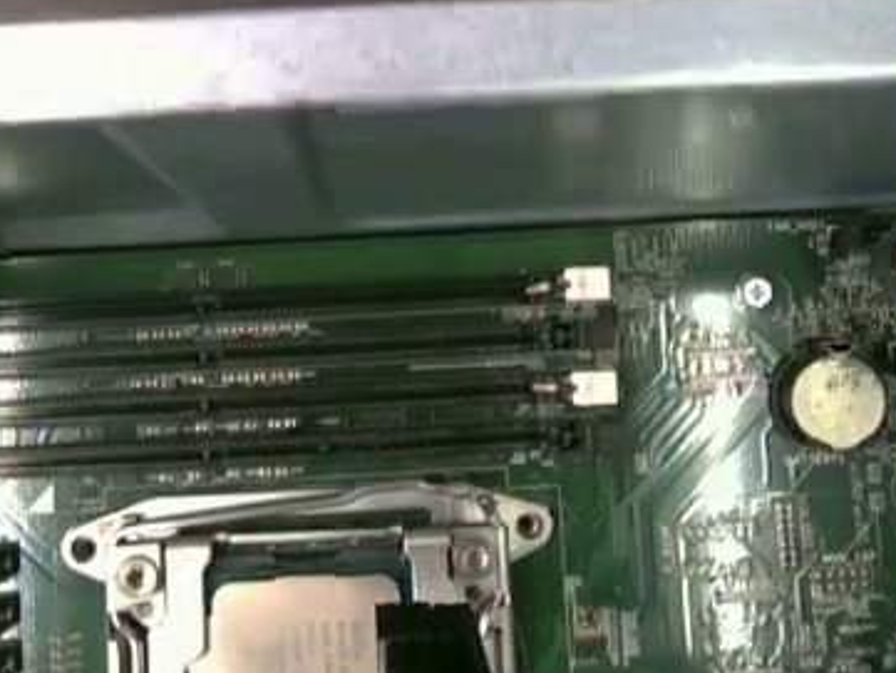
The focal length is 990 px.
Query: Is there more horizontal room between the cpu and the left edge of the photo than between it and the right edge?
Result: no
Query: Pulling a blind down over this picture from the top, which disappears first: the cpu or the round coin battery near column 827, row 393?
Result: the round coin battery
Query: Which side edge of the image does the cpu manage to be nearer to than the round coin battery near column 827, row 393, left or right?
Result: left
